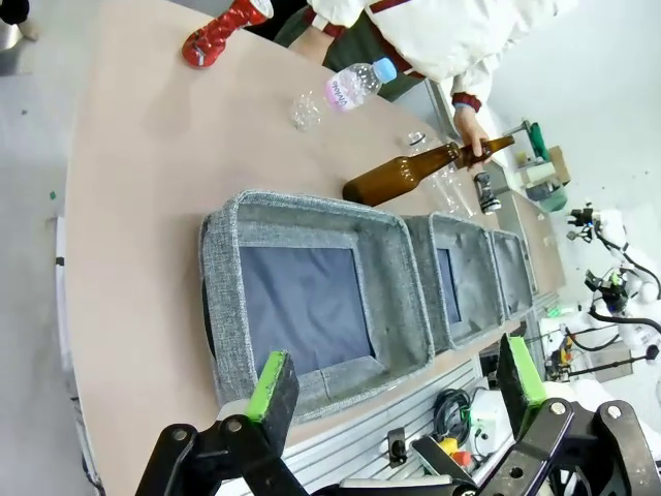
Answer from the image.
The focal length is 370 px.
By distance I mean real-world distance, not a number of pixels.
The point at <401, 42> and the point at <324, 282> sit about 55.8 cm from each other.
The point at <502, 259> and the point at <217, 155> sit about 88.8 cm from each other.
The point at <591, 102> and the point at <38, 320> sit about 367.0 cm from each other.
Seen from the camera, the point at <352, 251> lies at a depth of 55.1 cm.
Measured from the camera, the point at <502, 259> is 102.7 cm away.
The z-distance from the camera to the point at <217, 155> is 42.7 cm.
